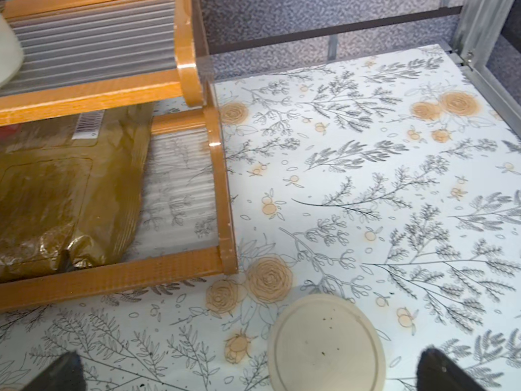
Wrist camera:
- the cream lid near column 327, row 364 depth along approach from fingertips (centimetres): 9.1
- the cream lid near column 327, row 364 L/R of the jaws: right
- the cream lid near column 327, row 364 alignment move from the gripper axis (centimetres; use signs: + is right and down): (5.4, 12.1)
